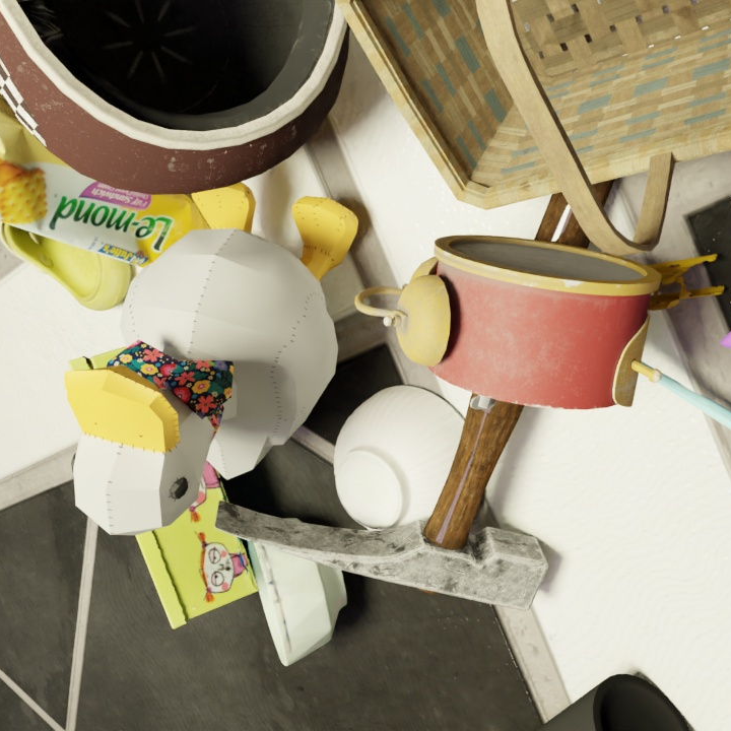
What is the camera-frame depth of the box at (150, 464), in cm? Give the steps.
Edges: (145, 344), (173, 628)
Actual size parallel to the image plane ~ 23.2 cm
Size in the image = sqrt((173 - 145)**2 + (628 - 344)**2) = 285 px
Focal length ~ 930 px
Depth = focal length * actual size / size in the image = 930 * 23.2 / 285 = 75.7 cm
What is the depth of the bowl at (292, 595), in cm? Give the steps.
Edges: (250, 539), (287, 666)
Actual size parallel to the image plane ~ 10.5 cm
Size in the image = sqrt((287 - 250)**2 + (666 - 539)**2) = 132 px
Depth = focal length * actual size / size in the image = 930 * 10.5 / 132 = 74.0 cm
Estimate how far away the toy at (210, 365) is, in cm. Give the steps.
Edges: (330, 199), (99, 527)
Actual size parallel to the image plane ~ 26.0 cm
Size in the image = sqrt((330 - 99)**2 + (527 - 199)**2) = 401 px
Depth = focal length * actual size / size in the image = 930 * 26.0 / 401 = 60.3 cm
